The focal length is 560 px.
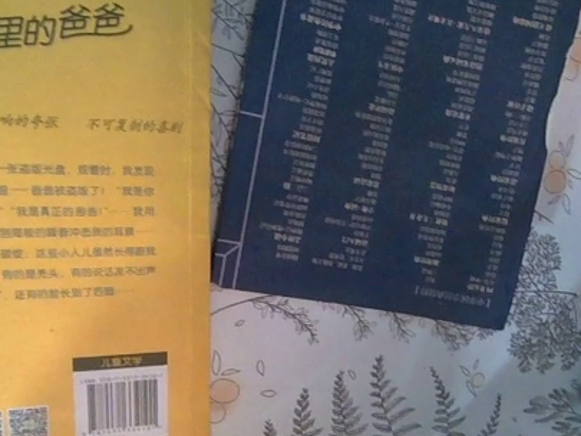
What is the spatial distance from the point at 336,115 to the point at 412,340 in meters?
0.108

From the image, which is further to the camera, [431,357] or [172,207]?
[431,357]

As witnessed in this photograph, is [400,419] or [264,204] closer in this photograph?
[264,204]

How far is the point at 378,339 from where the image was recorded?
250mm

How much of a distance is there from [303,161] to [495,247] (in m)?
0.092

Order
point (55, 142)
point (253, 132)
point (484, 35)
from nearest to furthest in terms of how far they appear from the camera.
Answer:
point (55, 142), point (253, 132), point (484, 35)

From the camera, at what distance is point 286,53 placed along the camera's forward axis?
0.217m

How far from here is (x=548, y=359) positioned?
282 millimetres

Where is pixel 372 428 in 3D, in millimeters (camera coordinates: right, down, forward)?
(38, 97, 253)

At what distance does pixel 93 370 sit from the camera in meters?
0.197

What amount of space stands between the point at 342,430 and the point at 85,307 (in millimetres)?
128

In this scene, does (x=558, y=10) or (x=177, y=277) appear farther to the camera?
(x=558, y=10)

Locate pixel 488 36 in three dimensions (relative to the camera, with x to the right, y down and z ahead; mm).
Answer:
(81, -74, 236)

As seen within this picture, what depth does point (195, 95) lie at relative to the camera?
0.663 ft

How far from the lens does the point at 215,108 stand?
21.8cm

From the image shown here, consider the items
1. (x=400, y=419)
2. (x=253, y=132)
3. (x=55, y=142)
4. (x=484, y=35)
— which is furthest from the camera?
(x=400, y=419)

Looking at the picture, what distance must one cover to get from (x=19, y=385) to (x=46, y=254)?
4.7cm

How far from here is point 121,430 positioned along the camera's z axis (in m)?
0.202

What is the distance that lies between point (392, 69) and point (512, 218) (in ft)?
0.267

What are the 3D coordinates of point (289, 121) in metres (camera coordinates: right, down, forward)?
(-0.001, -0.037, 0.219)

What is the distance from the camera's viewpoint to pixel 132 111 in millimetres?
194

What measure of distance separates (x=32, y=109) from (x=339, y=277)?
129mm

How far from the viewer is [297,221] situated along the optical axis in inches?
8.78
